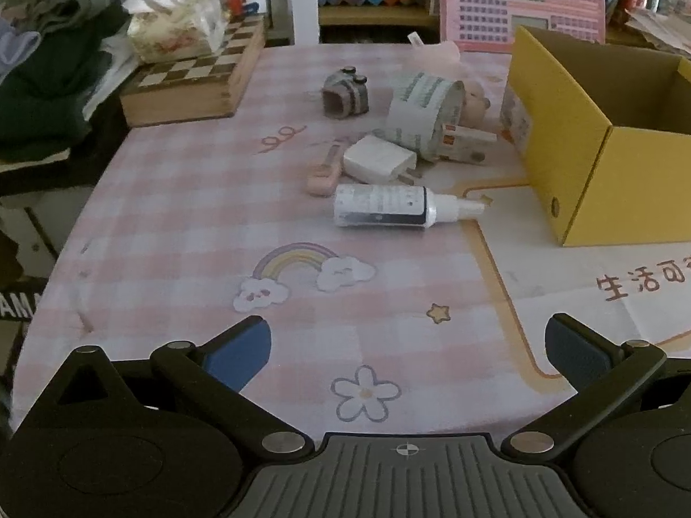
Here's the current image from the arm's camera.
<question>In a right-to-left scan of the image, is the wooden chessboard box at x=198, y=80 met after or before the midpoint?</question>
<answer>After</answer>
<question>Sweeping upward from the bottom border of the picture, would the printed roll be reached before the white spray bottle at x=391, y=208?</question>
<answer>No</answer>
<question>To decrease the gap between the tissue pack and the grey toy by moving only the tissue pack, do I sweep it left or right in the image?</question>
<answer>Right</answer>
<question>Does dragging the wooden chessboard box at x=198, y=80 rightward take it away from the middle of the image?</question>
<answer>No</answer>
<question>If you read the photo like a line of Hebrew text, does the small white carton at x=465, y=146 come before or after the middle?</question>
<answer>Before</answer>
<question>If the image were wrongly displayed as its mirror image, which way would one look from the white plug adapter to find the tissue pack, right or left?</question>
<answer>Right</answer>
